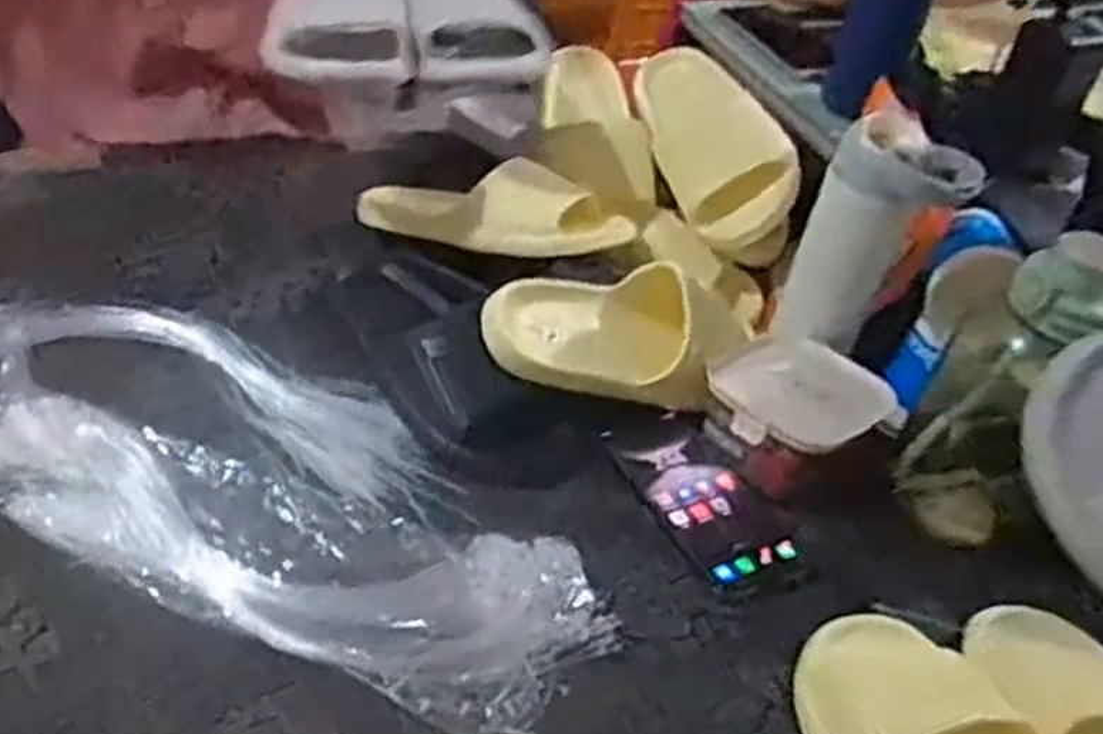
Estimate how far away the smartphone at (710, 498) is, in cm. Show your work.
Opposite edges: (659, 423), (782, 586)
Physical size across the line of sight ≈ 14.1 cm
Size in the image = √((782 - 659)² + (586 - 423)²) = 204 px
Focal length ≈ 1070 px
Distance from the camera = focal length × physical size / size in the image = 1070 × 14.1 / 204 = 74.0 cm
